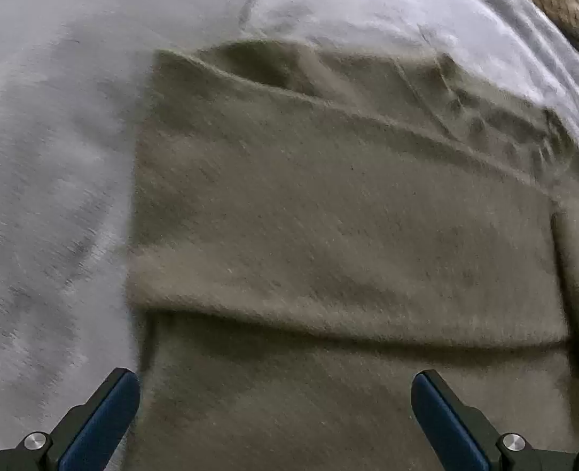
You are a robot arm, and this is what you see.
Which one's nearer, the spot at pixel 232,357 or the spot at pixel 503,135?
Should be the spot at pixel 232,357.
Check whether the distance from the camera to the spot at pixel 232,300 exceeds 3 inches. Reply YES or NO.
YES.
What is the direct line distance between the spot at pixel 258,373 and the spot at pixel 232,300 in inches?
Best guess: 1.5 inches.
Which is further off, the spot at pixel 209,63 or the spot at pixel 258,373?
The spot at pixel 209,63 is further.
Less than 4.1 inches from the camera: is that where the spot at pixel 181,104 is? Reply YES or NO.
NO.
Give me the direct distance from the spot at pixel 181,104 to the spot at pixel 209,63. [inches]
Around 1.4 inches, point to point.
